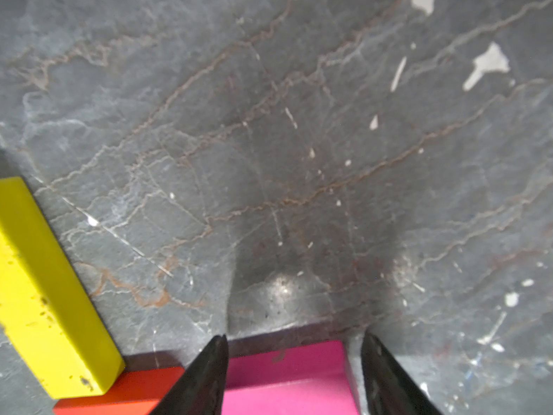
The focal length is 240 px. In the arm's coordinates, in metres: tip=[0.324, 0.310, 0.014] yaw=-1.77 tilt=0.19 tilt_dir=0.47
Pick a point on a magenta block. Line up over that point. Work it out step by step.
Magenta block: at (286, 379)
Going straight down, the gripper lands at: (300, 346)
Gap right in the image ≈ -0.003 m
Gap up in the image ≈ -0.005 m
Image right, in the arm's axes = (cos(yaw), sin(yaw)) = (cos(-1.77), sin(-1.77)) = (-0.198, -0.980)
Image up, in the arm's axes = (-sin(yaw), cos(yaw)) = (0.980, -0.198)
Move = gap right · image right + gap up · image up = -0.003 · (-0.198, -0.980) + (-0.005) · (0.980, -0.198) = (-0.004, 0.004) m
Target = tip + move = (0.324, 0.310) + (-0.004, 0.004) = (0.320, 0.314) m
Distance to move = √((-0.004)² + 0.004²) = 0.006 m
Lined up before moving (within 0.02 m)? 0.006 < 0.02, so yes
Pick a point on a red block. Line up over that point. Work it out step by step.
Red block: at (117, 397)
Going straight down, the gripper lands at: (300, 346)
Gap right in the image ≈ -0.078 m
Gap up in the image ≈ -0.027 m
Image right, in the arm's axes = (cos(yaw), sin(yaw)) = (cos(-1.77), sin(-1.77)) = (-0.198, -0.980)
Image up, in the arm's axes = (-sin(yaw), cos(yaw)) = (0.980, -0.198)
Move = gap right · image right + gap up · image up = -0.078 · (-0.198, -0.980) + (-0.027) · (0.980, -0.198) = (-0.011, 0.082) m
Target = tip + move = (0.324, 0.310) + (-0.011, 0.082) = (0.313, 0.392) m
Distance to move = √((-0.011)² + 0.082²) = 0.083 m
Lined up before moving (within 0.02 m)? 0.083 ≥ 0.02, so no
